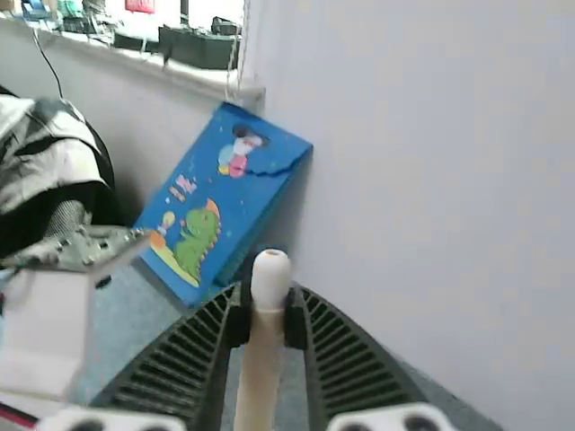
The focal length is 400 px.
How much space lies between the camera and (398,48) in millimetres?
451

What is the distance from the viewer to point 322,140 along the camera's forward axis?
0.544 meters

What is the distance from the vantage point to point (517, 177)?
1.269 feet

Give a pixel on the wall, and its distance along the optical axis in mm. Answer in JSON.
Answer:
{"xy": [430, 161], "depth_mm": 443}

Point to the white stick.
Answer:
(269, 269)

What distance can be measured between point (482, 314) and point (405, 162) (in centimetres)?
18.3

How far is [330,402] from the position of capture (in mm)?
81

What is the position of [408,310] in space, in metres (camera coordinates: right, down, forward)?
(0.134, 0.113, 0.489)

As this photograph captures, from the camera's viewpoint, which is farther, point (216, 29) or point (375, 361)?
point (216, 29)

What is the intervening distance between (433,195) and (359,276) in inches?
5.81

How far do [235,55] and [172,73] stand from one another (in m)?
0.126

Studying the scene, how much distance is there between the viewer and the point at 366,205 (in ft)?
1.667

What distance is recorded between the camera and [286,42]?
1.847ft

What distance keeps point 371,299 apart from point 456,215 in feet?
0.524

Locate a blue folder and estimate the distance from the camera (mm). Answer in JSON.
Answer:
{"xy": [225, 198], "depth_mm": 586}

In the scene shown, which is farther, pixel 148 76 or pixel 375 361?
pixel 148 76

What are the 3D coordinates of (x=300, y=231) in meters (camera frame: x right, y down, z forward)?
(0.005, 0.022, 0.590)

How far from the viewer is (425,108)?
0.440 m

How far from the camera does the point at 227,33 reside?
766 mm

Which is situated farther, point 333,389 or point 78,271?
point 78,271
